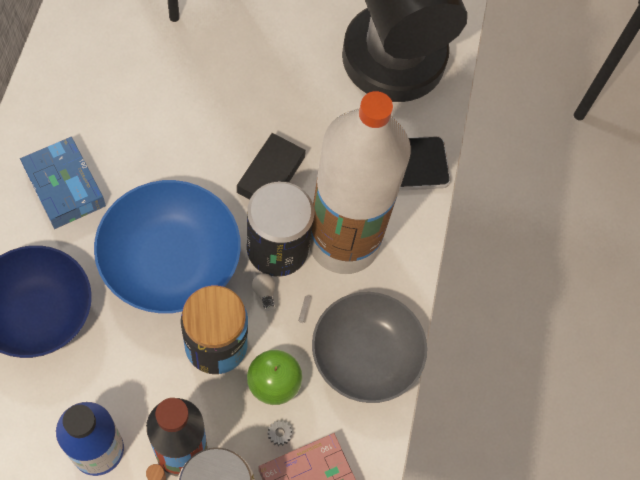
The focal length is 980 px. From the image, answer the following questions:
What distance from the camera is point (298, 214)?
3.535ft

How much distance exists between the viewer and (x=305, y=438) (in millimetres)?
1090

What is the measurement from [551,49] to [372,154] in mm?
1674

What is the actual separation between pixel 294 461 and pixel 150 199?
0.353 meters

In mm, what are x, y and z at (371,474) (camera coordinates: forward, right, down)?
(1079, 57, 258)

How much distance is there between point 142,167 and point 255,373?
31.2cm

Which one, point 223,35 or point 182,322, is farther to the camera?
point 223,35

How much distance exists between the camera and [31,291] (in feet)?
3.708

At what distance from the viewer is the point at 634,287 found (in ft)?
7.302

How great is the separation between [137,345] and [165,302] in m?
0.058

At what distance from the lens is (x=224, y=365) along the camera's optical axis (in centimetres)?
107.9

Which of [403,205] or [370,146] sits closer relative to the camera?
[370,146]

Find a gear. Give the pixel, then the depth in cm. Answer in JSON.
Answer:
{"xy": [277, 427], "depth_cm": 108.2}

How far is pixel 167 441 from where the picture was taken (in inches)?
37.02

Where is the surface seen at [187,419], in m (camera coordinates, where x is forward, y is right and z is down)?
(0.924, -0.125, 0.169)

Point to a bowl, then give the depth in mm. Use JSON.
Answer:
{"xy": [41, 300], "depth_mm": 1127}

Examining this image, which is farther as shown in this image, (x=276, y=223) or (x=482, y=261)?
(x=482, y=261)

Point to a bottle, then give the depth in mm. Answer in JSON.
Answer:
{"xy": [90, 438], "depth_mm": 956}

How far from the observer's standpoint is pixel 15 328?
3.645 ft

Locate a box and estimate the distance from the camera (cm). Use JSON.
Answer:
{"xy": [271, 165], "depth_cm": 119.8}

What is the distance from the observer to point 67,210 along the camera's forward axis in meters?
1.148
